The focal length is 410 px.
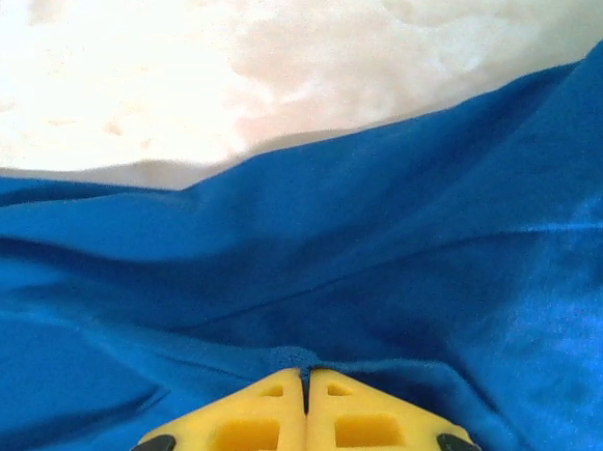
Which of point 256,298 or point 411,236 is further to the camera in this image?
point 256,298

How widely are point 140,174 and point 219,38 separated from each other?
0.246ft

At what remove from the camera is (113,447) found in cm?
17.9

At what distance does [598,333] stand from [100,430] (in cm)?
20.2

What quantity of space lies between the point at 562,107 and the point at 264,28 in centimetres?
12.7

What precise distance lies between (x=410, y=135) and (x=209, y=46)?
106 mm

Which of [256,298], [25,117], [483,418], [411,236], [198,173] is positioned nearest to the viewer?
[483,418]

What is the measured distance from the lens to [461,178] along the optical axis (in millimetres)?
144

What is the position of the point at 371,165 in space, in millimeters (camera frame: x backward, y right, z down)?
(-157, 27, -23)

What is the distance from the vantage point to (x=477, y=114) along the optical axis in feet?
0.489

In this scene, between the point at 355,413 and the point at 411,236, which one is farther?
the point at 411,236

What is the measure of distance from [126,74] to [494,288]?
7.58 inches

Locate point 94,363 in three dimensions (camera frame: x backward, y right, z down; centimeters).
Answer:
(-18.9, -9.7, 6.5)

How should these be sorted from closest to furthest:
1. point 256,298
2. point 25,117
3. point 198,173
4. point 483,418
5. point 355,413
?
point 355,413 < point 483,418 < point 256,298 < point 198,173 < point 25,117

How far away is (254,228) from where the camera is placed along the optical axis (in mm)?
170

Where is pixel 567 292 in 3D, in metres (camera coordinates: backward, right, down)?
(-0.119, 0.078, 0.020)

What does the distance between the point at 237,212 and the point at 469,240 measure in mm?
91

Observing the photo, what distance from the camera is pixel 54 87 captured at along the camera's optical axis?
215mm

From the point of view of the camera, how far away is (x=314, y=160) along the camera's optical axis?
0.168m

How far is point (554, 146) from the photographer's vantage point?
0.416ft

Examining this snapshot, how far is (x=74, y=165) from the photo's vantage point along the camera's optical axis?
0.210 m

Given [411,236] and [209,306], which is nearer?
[411,236]

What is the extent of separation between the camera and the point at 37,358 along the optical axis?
0.647 feet
